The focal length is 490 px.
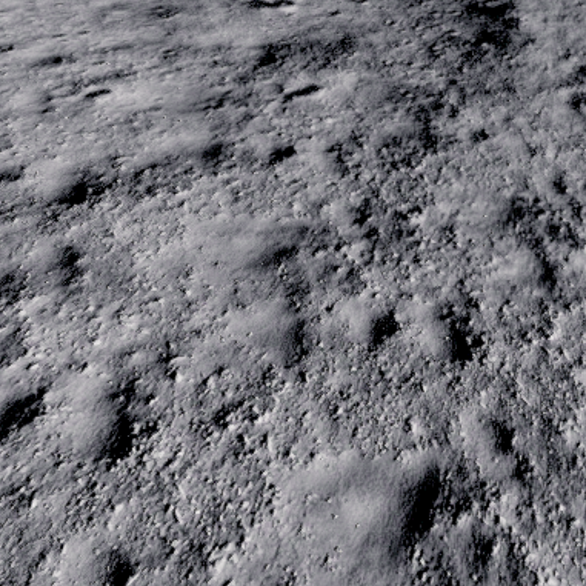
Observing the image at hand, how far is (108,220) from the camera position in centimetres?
747

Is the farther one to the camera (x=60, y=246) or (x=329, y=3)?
(x=329, y=3)

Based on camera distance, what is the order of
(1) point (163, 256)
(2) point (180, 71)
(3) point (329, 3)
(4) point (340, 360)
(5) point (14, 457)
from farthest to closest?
(3) point (329, 3) → (2) point (180, 71) → (1) point (163, 256) → (4) point (340, 360) → (5) point (14, 457)

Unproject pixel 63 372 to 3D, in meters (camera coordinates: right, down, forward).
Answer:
(-2.42, 0.91, 5.64)

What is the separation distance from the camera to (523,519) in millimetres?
4543

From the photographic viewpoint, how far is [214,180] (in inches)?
327

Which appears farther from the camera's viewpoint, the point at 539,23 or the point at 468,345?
the point at 539,23

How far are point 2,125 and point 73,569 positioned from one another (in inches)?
286

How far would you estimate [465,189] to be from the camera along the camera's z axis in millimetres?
8690

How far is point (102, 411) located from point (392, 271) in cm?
415

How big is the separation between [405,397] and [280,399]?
145cm

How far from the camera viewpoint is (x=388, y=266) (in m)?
7.15

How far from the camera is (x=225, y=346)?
599 centimetres

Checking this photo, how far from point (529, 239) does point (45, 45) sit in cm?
983

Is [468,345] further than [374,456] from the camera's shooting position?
Yes

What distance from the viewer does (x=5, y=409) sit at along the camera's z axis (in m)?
5.30

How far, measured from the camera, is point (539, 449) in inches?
201

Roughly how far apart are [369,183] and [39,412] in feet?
19.5

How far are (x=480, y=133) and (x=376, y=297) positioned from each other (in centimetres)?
551

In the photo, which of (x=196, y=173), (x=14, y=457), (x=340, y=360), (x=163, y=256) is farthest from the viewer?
(x=196, y=173)

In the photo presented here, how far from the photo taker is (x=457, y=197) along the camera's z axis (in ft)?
27.9

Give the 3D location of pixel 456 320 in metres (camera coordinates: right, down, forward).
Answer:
(2.24, 0.39, 6.47)

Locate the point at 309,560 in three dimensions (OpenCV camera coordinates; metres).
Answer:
(0.15, 2.47, 4.26)
